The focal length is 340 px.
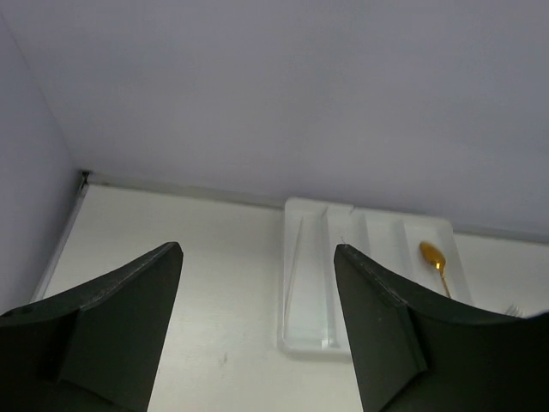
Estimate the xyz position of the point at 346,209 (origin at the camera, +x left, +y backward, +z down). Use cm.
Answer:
(-14.6, -65.3, -0.3)

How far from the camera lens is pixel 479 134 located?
0.518 meters

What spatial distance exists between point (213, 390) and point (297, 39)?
0.490 metres

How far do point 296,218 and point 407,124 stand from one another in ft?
0.861

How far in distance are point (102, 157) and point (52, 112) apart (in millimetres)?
110

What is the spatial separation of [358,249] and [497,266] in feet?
0.989

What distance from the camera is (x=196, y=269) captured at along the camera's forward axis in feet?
1.890

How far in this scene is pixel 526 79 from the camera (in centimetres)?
43.7

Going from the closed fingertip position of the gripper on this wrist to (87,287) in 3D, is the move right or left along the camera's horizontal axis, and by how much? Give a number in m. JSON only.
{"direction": "left", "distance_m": 0.045}

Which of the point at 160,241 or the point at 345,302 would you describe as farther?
the point at 160,241

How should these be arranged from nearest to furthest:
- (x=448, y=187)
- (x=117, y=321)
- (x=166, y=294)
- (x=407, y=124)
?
(x=117, y=321) < (x=166, y=294) < (x=407, y=124) < (x=448, y=187)

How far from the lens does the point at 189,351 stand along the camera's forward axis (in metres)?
0.506

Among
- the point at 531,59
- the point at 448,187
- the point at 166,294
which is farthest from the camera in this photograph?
the point at 448,187

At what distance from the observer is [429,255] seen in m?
0.648

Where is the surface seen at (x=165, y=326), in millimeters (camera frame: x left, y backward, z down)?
(41, -129, 44)

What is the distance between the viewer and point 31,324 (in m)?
0.057

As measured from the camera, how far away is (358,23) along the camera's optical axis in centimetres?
38.9

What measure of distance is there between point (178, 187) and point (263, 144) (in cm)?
20.8

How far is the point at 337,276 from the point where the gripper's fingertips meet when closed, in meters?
0.037

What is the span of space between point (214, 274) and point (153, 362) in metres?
0.468

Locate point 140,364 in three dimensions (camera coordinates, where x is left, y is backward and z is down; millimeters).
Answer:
(41, -104, 48)

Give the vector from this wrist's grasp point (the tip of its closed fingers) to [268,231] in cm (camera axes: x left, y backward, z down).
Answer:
(0.0, -49.0, 2.1)

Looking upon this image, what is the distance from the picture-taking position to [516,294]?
2.135ft

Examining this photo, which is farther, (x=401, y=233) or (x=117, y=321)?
(x=401, y=233)

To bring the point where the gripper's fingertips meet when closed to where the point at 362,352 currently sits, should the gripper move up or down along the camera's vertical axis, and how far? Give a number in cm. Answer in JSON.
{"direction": "down", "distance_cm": 2.9}

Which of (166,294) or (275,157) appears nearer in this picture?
(166,294)

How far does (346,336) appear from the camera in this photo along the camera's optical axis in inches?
21.56
